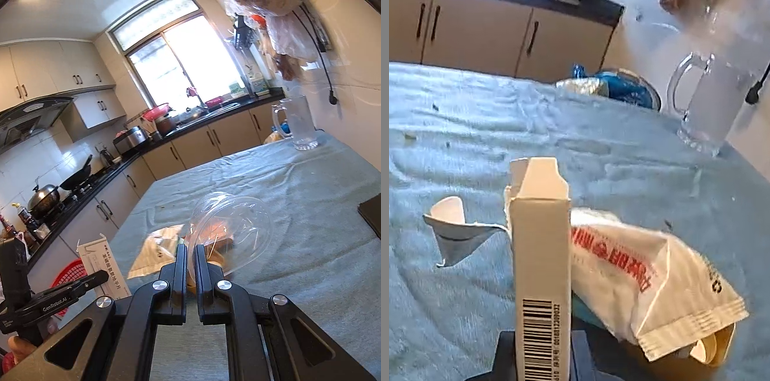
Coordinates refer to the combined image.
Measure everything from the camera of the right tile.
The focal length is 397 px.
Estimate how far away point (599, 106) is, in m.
0.60
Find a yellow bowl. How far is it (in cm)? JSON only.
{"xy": [695, 359], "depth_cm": 20.6}
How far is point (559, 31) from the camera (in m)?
1.37
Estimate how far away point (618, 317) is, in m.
0.19
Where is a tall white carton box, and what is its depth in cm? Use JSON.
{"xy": [540, 301], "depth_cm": 9.4}
